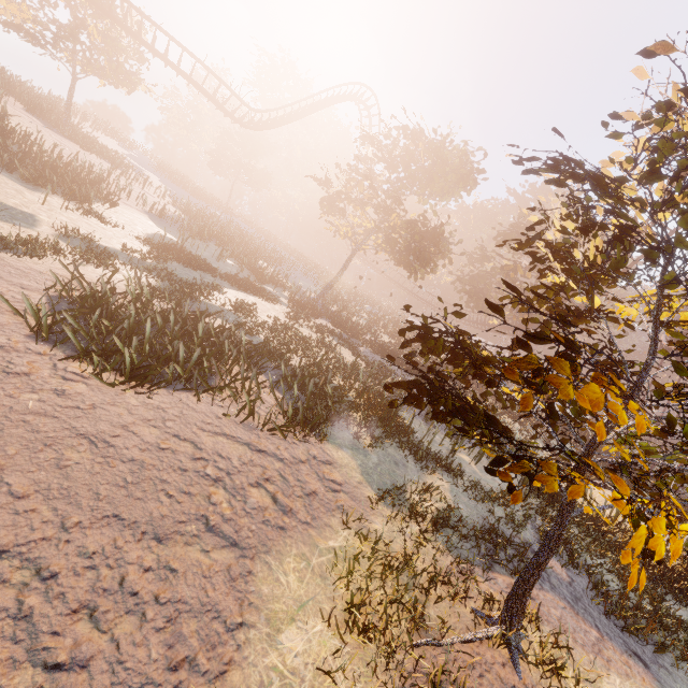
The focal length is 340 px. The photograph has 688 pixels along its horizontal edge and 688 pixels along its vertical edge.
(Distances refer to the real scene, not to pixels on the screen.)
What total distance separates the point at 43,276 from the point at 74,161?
16.3m

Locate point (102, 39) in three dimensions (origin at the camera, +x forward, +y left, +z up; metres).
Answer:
(24.61, 17.27, 21.80)

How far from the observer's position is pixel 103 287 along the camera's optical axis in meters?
8.65

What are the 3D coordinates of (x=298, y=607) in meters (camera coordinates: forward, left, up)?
(4.40, 0.58, -3.38)

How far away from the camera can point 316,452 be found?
303 inches

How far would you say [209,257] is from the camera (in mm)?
21438

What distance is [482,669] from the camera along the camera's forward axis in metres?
4.73

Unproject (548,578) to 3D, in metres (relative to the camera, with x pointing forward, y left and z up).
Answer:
(7.23, -4.31, -4.94)

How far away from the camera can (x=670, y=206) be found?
3.79 meters

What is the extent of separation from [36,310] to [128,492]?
14.4 feet

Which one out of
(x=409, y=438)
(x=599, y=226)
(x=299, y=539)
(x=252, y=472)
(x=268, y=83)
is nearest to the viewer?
(x=599, y=226)

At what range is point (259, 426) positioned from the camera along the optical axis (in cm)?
738

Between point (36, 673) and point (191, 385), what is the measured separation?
16.9 feet

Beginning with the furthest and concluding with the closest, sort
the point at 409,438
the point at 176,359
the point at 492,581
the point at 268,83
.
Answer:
the point at 268,83
the point at 409,438
the point at 176,359
the point at 492,581

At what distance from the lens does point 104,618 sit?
127 inches

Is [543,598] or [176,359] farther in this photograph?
[176,359]

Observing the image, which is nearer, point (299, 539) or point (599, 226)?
point (599, 226)

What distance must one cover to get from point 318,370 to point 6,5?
99.6ft

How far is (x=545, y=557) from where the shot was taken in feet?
16.4

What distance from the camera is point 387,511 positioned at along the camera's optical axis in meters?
7.11

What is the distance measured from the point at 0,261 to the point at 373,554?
10.8 m

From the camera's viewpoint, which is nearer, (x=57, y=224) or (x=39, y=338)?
(x=39, y=338)

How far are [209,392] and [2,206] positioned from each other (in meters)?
11.1
